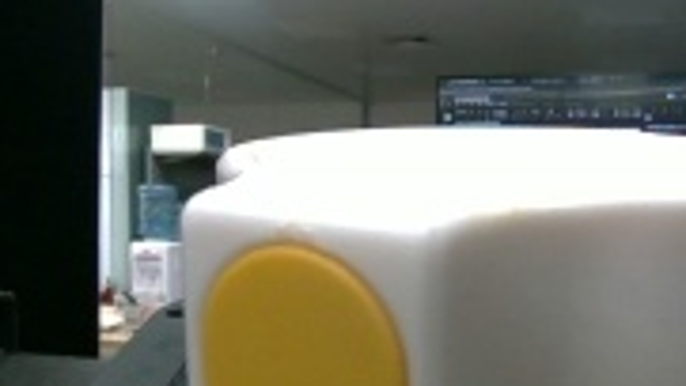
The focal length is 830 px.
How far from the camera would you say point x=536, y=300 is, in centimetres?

5.9 centimetres from the camera.

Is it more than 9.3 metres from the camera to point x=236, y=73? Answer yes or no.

No.

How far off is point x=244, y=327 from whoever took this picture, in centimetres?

The depth is 6.3 centimetres.

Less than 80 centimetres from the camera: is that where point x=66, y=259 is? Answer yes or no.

No.

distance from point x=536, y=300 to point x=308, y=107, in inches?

Just about 254.6 inches.

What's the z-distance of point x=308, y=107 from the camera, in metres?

It's roughly 6.489 metres from the lens.

